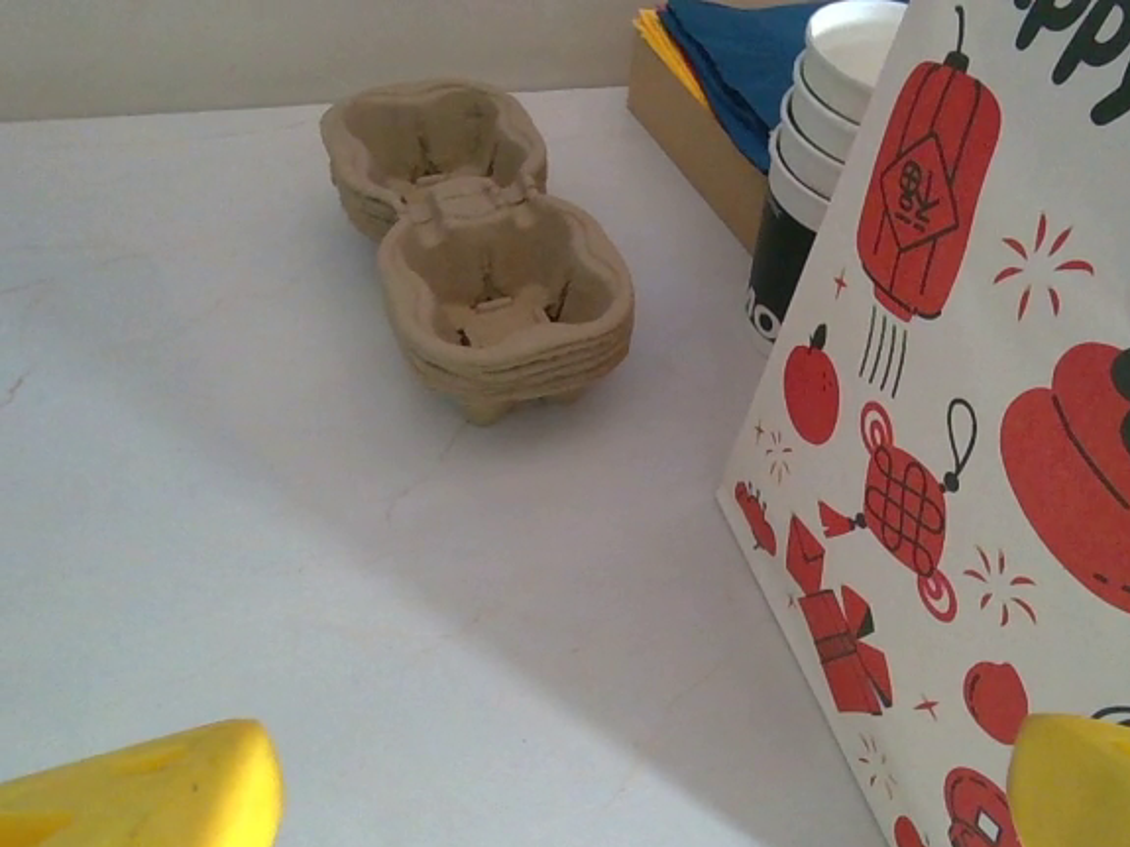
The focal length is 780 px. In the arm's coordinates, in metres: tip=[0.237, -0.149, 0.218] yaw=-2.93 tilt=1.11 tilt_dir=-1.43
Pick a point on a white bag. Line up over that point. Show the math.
White bag: at (989, 502)
Where the gripper would land: below the image
Gap right in the image ≈ 0.098 m
Gap up in the image ≈ 0.085 m
Image right, in the arm's axes = (cos(yaw), sin(yaw)) = (cos(-2.93), sin(-2.93)) = (-0.978, -0.210)
Image up, in the arm's axes = (-sin(yaw), cos(yaw)) = (0.210, -0.978)
Move = gap right × image right + gap up × image up = 0.098 × (-0.978, -0.210) + 0.085 × (0.210, -0.978) = (-0.078, -0.104) m
Goal = tip + move = (0.237, -0.149) + (-0.078, -0.104) = (0.159, -0.253) m
Length of the move = √((-0.078)² + (-0.104)²) = 0.130 m
Already lined up (within 0.02 m)? 0.130 ≥ 0.02, so no
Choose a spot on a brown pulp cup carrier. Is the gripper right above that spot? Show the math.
Brown pulp cup carrier: at (508, 289)
Where the gripper would land: below the image
Gap right in the image ≈ -0.043 m
Gap up in the image ≈ 0.281 m
Image right, in the arm's axes = (cos(yaw), sin(yaw)) = (cos(-2.93), sin(-2.93)) = (-0.978, -0.210)
Image up, in the arm's axes = (-sin(yaw), cos(yaw)) = (0.210, -0.978)
Move = gap right × image right + gap up × image up = -0.043 × (-0.978, -0.210) + 0.281 × (0.210, -0.978) = (0.101, -0.266) m
Goal = tip + move = (0.237, -0.149) + (0.101, -0.266) = (0.338, -0.415) m
Length of the move = √(0.101² + (-0.266)²) = 0.285 m
Lined up (within 0.02 m)? 0.285 ≥ 0.02, so no
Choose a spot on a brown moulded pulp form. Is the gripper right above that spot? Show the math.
Brown moulded pulp form: at (395, 138)
Where the gripper would land: below the image
Gap right in the image ≈ -0.112 m
Gap up in the image ≈ 0.372 m
Image right, in the arm's axes = (cos(yaw), sin(yaw)) = (cos(-2.93), sin(-2.93)) = (-0.978, -0.210)
Image up, in the arm's axes = (-sin(yaw), cos(yaw)) = (0.210, -0.978)
Move = gap right × image right + gap up × image up = -0.112 × (-0.978, -0.210) + 0.372 × (0.210, -0.978) = (0.188, -0.340) m
Goal = tip + move = (0.237, -0.149) + (0.188, -0.340) = (0.425, -0.489) m
Length of the move = √(0.188² + (-0.340)²) = 0.389 m
Lined up (within 0.02 m)? 0.389 ≥ 0.02, so no
